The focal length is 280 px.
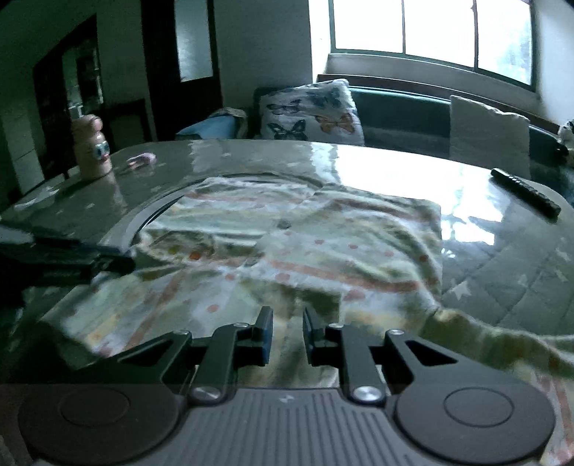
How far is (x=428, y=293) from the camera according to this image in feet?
0.608

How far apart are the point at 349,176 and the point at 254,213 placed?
17.1 cm

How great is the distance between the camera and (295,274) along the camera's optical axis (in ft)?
0.760

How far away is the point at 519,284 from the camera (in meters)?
0.198

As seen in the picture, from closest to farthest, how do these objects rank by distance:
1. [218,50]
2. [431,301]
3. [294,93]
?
[431,301], [294,93], [218,50]

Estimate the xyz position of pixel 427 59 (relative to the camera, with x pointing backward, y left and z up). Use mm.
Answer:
(-1926, -1291, 1628)

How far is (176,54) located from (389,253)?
2.985m

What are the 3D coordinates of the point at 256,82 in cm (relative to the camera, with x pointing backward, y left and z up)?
(-191.5, 23.7, 118.0)

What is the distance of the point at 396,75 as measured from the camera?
202.5 cm

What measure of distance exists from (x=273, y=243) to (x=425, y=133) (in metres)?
1.719

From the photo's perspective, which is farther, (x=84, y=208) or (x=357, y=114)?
(x=357, y=114)

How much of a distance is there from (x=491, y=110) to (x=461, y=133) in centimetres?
28.1

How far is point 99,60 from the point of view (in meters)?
2.169

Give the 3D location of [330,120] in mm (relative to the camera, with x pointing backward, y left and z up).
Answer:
(-1540, -258, 676)

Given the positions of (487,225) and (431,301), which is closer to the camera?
(431,301)

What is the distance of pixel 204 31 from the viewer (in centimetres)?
206.1

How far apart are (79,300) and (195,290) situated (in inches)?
5.03

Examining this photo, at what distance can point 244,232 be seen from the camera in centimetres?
29.3

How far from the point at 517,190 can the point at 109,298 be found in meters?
0.618

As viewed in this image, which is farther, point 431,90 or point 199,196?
point 431,90

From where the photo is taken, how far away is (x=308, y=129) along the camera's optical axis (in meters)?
1.540

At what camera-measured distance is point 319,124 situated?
154.1 centimetres

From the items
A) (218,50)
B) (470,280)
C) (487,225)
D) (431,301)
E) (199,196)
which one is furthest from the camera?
(218,50)
